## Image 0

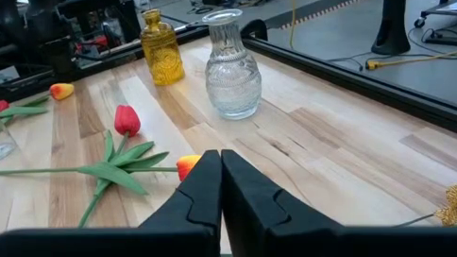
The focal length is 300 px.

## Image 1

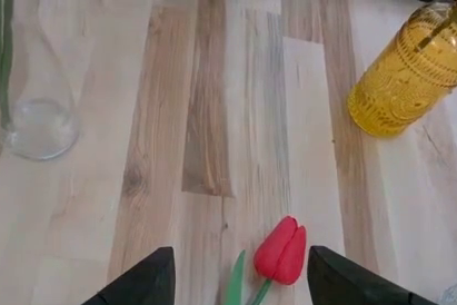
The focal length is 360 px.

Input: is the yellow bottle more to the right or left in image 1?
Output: Right
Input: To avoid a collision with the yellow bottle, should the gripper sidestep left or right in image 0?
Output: Right
